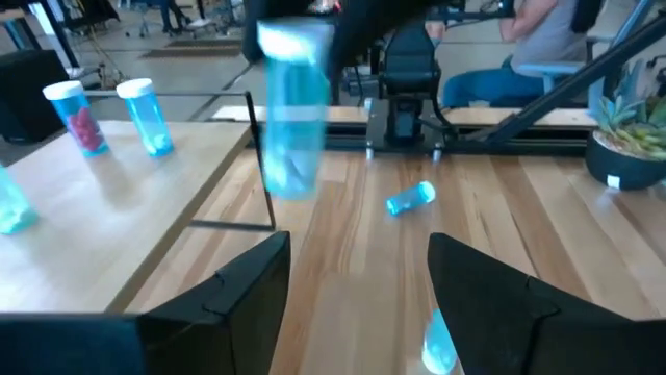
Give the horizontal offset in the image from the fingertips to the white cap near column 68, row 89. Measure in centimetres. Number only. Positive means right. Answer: -23.2
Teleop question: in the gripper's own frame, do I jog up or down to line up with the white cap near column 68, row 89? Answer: up
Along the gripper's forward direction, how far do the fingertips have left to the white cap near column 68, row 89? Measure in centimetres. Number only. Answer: 19.1
